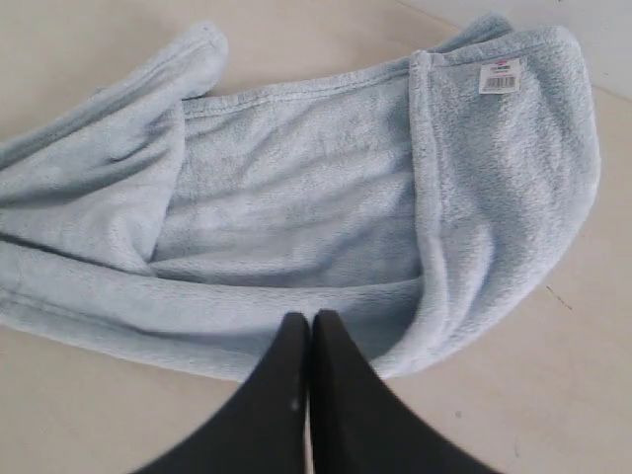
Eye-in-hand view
1. Pixel (x=603, y=353) and pixel (x=296, y=388): which is further from the camera? Answer in a sentence.
It's pixel (x=603, y=353).
2. Is pixel (x=514, y=70) in front of pixel (x=565, y=458), as seen from the camera? Return a boolean.
False
3. So how far is pixel (x=565, y=458) from pixel (x=190, y=413)? Answer in a sentence.
That's roughly 23.4 centimetres.
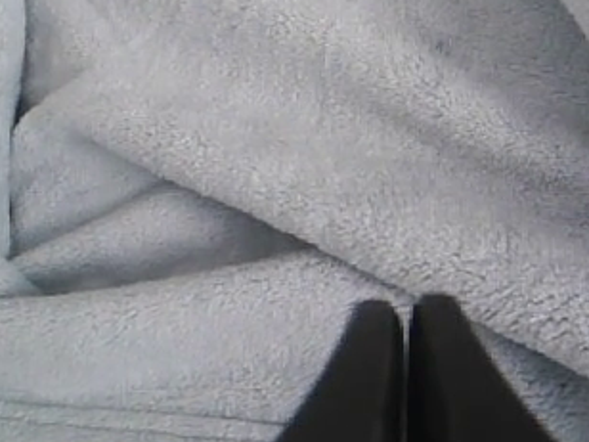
4. Pixel (x=561, y=391) and pixel (x=257, y=356): which is further from the camera? Answer in a sentence.
It's pixel (x=257, y=356).
5. Is pixel (x=60, y=39) in front of pixel (x=213, y=349), as seen from the camera? Return a boolean.
False
6. So how far is pixel (x=561, y=391) from pixel (x=480, y=178)? Answer in a sentence.
That's roughly 6.8 centimetres.
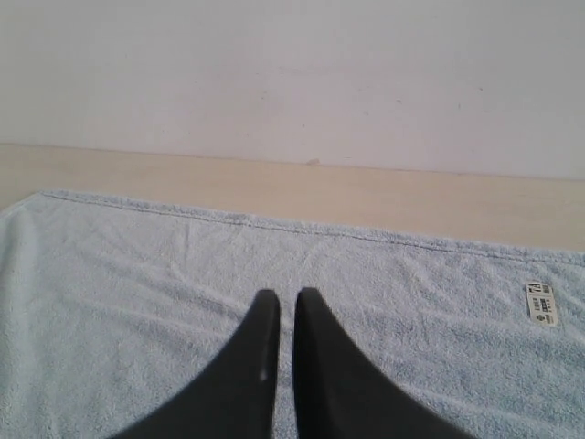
7. Pixel (x=255, y=28) and pixel (x=502, y=394): which is further from the camera? Answer in a sentence.
It's pixel (x=255, y=28).
8. Is pixel (x=266, y=326) in front of pixel (x=462, y=59), as seen from the camera? Return a boolean.
True
9. So how far is pixel (x=266, y=326) from pixel (x=462, y=59)? Answer in a sentence.
That's roughly 56.4 centimetres.
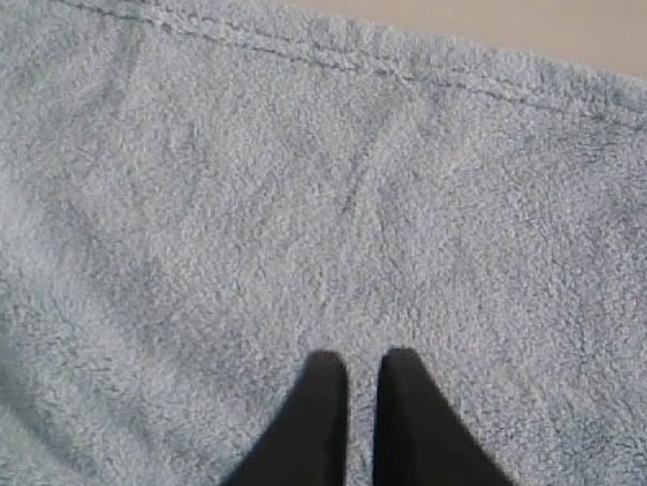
10. So how far is pixel (x=115, y=243) from pixel (x=236, y=172)? Answer in a sentence.
That's roughly 4.9 centimetres.
